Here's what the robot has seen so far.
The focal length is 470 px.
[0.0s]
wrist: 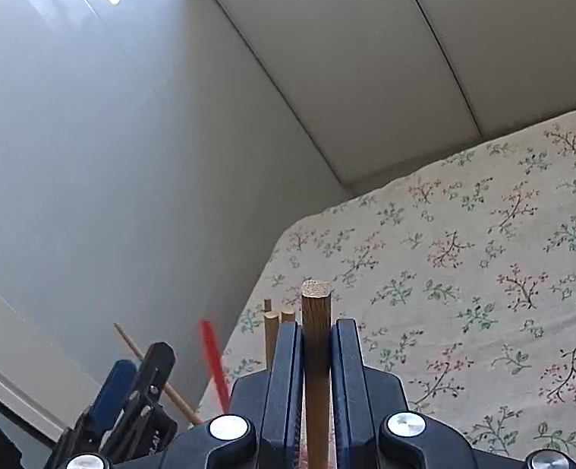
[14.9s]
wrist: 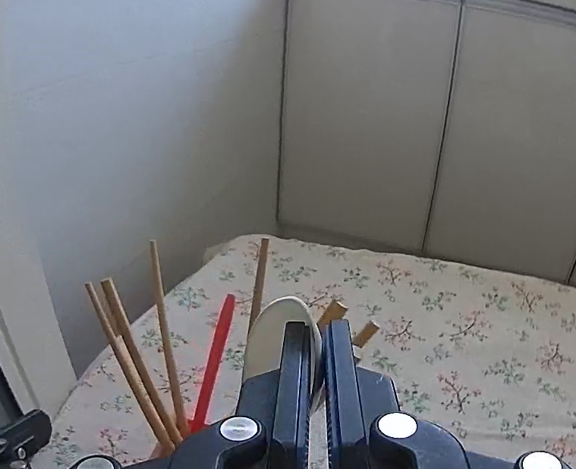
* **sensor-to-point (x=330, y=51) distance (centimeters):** 103
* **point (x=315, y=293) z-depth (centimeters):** 62
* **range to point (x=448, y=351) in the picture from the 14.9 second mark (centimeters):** 53
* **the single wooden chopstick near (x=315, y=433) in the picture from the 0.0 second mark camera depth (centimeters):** 13
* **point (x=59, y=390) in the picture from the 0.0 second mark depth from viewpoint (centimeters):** 40
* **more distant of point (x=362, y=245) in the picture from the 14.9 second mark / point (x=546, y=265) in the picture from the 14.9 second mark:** point (x=362, y=245) in the picture from the 14.9 second mark
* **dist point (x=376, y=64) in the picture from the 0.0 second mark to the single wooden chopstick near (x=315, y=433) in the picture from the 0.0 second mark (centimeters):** 100
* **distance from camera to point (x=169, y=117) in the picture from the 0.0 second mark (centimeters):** 80
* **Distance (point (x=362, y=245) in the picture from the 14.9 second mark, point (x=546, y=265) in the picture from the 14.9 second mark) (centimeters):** 49
